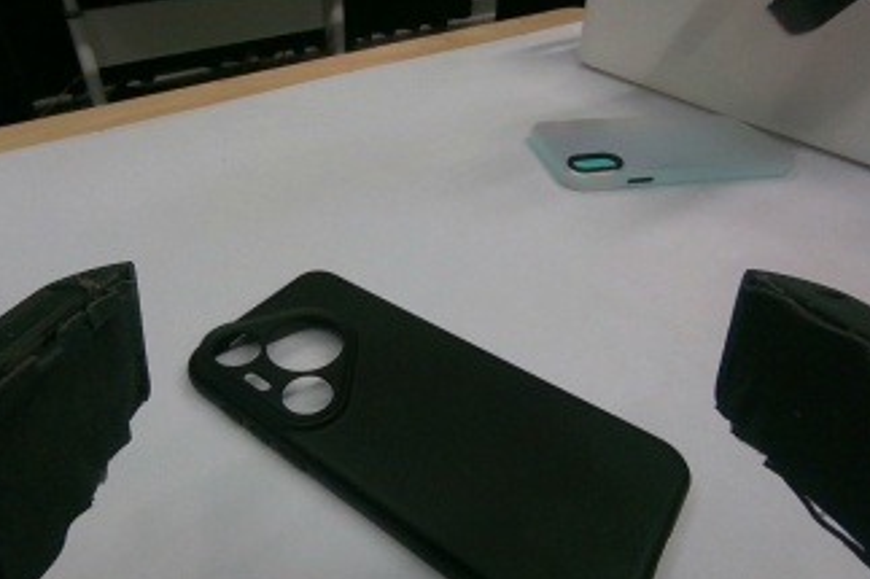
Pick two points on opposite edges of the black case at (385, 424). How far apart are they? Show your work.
Physical size: about 16.3 cm
Edges: (207, 335), (658, 560)
Apparent size = sqrt((658 - 207)^2 + (560 - 335)^2) = 504 px
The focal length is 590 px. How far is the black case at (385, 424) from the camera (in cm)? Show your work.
Distance from the camera = focal length * physical size / apparent size = 590 * 16.3 / 504 = 19.1 cm
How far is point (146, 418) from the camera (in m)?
0.205
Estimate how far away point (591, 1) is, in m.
0.459
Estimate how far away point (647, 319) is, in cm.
24.8
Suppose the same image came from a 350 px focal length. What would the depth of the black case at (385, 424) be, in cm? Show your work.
Distance from the camera = focal length * physical size / apparent size = 350 * 16.3 / 504 = 11.3 cm
